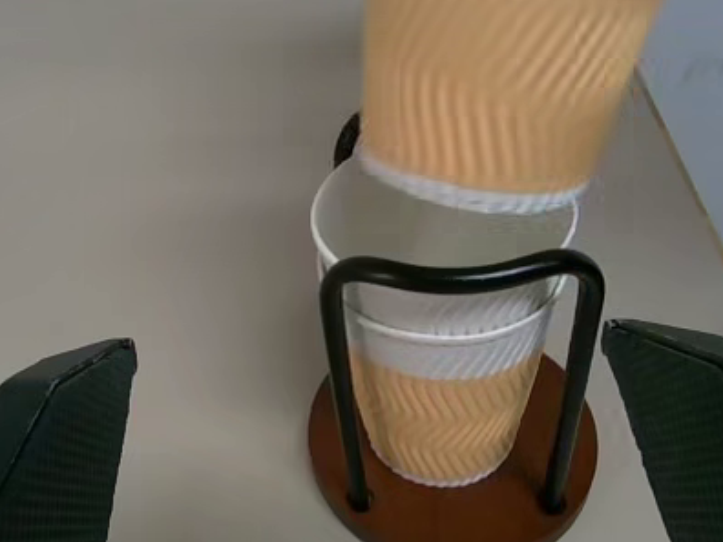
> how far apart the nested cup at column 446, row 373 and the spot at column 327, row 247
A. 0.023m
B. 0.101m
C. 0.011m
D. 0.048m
D. 0.048m
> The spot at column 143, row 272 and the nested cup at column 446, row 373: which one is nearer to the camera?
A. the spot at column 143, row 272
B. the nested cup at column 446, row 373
B. the nested cup at column 446, row 373
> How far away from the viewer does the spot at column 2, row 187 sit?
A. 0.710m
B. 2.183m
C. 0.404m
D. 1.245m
C. 0.404m
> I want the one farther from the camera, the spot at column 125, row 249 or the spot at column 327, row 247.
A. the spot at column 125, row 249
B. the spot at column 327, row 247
A. the spot at column 125, row 249
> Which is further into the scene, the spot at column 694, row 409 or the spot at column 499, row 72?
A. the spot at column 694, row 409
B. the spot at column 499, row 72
B. the spot at column 499, row 72
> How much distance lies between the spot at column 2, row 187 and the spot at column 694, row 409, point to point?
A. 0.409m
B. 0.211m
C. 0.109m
A. 0.409m
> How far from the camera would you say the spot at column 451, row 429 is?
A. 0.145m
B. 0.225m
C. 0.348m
B. 0.225m
